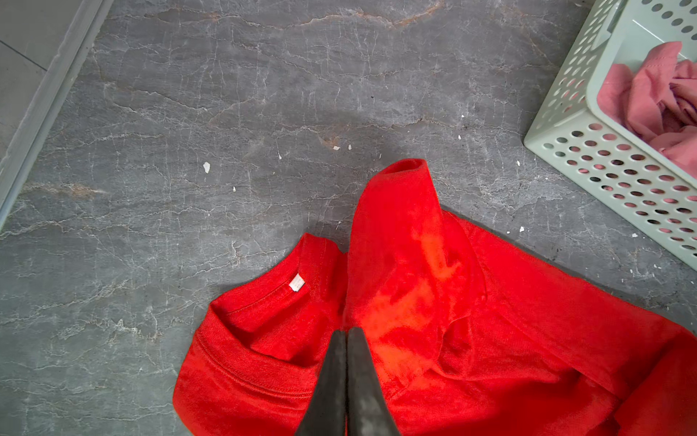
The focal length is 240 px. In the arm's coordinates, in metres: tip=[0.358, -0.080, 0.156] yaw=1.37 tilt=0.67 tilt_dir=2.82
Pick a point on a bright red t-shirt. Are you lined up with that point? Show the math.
Bright red t-shirt: pixel (506, 350)
Going straight down, the gripper lands at: (333, 299)
Offset right in the picture: about 0.170 m
Offset up in the picture: about -0.051 m
Picture right, in the arm's axes = (cos(yaw), sin(yaw)) = (cos(1.37), sin(1.37)) = (0.199, 0.980)
Picture up, in the arm's axes = (-sin(yaw), cos(yaw)) = (-0.980, 0.199)
Move = offset right * picture right + offset up * picture up = 0.170 * (0.199, 0.980) + (-0.051) * (-0.980, 0.199) = (0.084, 0.156) m
New position = tip + move = (0.358, -0.080) + (0.084, 0.156) = (0.442, 0.076) m
Length of the move = sqrt(0.084^2 + 0.156^2) = 0.177 m
Lined up (within 0.02 m)? 0.177 >= 0.02, so no
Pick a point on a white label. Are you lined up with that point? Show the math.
White label: pixel (296, 283)
Going straight down, the gripper lands at: (333, 299)
Offset right in the picture: about -0.034 m
Offset up in the picture: about 0.011 m
Picture right, in the arm's axes = (cos(yaw), sin(yaw)) = (cos(1.37), sin(1.37)) = (0.199, 0.980)
Picture up, in the arm's axes = (-sin(yaw), cos(yaw)) = (-0.980, 0.199)
Move = offset right * picture right + offset up * picture up = -0.034 * (0.199, 0.980) + 0.011 * (-0.980, 0.199) = (-0.018, -0.031) m
New position = tip + move = (0.358, -0.080) + (-0.018, -0.031) = (0.340, -0.111) m
Length of the move = sqrt((-0.018)^2 + (-0.031)^2) = 0.036 m
Lined up (within 0.02 m)? 0.036 >= 0.02, so no
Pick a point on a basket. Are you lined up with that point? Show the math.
Basket: pixel (574, 137)
Going straight down, the gripper lands at: (333, 299)
Offset right in the picture: about 0.223 m
Offset up in the picture: about 0.133 m
Picture right, in the arm's axes = (cos(yaw), sin(yaw)) = (cos(1.37), sin(1.37)) = (0.199, 0.980)
Picture up, in the arm's axes = (-sin(yaw), cos(yaw)) = (-0.980, 0.199)
Move = offset right * picture right + offset up * picture up = 0.223 * (0.199, 0.980) + 0.133 * (-0.980, 0.199) = (-0.086, 0.245) m
New position = tip + move = (0.358, -0.080) + (-0.086, 0.245) = (0.272, 0.165) m
Length of the move = sqrt((-0.086)^2 + 0.245^2) = 0.260 m
Lined up (within 0.02 m)? 0.260 >= 0.02, so no
